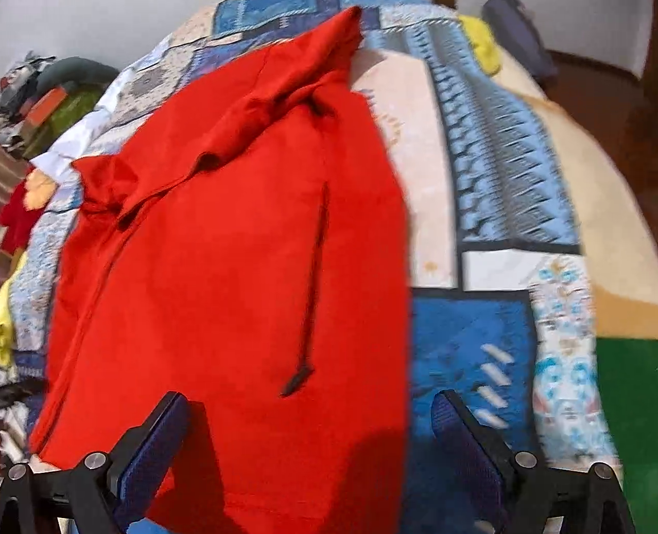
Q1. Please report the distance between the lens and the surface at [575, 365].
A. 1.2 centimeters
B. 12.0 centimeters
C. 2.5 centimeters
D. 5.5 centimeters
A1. B

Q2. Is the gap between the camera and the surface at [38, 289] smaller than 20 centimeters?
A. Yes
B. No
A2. B

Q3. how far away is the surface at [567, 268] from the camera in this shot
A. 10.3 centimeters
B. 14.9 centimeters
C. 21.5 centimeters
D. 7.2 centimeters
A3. B

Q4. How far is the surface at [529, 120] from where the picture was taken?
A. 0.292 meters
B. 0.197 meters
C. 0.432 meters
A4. B

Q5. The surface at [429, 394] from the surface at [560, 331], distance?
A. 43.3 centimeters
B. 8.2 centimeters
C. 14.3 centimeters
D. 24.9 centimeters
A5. B

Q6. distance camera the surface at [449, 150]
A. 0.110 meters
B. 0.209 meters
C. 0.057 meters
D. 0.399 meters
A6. B

